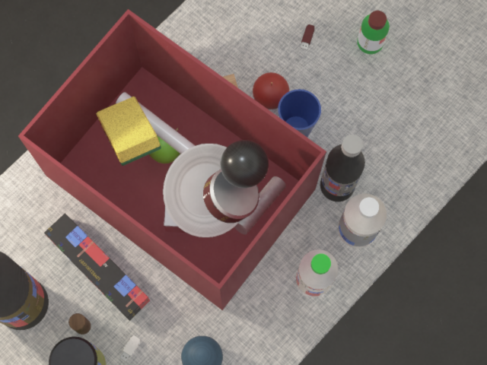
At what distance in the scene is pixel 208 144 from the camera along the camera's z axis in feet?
5.018

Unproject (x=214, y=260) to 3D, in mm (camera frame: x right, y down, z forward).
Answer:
(-49, 130, 1633)

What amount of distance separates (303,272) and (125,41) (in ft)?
1.532

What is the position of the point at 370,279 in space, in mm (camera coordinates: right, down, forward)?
(211, 161, 1629)

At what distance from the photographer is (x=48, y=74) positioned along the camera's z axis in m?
2.461

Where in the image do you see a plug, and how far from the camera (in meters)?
[130,347], 1.588 meters

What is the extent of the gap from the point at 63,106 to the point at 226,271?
0.381 meters

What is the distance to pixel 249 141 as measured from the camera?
1476mm

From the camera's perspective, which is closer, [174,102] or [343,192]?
[343,192]

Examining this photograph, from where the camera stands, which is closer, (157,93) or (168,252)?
(168,252)

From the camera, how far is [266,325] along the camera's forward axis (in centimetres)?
160.8

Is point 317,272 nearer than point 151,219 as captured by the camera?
Yes

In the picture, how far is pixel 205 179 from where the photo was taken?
1.548 metres

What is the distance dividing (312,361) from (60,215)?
0.857m

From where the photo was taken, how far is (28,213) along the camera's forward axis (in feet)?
5.434

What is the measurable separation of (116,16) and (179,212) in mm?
1107

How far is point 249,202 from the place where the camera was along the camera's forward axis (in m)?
1.518

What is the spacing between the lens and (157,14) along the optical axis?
2506 mm

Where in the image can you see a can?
(229, 199)
